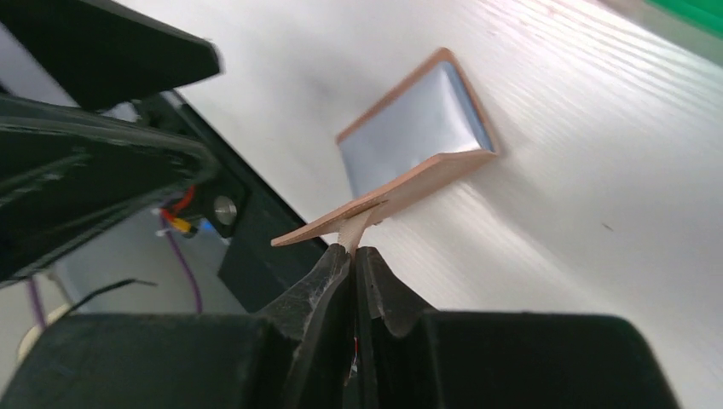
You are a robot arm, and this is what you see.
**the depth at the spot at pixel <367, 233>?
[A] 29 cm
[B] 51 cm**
[A] 29 cm

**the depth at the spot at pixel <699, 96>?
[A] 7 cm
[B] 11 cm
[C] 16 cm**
[C] 16 cm

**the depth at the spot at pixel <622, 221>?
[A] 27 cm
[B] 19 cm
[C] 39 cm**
[B] 19 cm

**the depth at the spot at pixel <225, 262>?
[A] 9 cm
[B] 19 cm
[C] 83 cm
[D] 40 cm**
[D] 40 cm

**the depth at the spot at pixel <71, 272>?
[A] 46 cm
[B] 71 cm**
[B] 71 cm

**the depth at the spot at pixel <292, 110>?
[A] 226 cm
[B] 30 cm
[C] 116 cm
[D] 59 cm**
[B] 30 cm

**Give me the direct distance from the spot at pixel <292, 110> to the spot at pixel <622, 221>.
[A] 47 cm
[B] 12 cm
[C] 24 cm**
[C] 24 cm

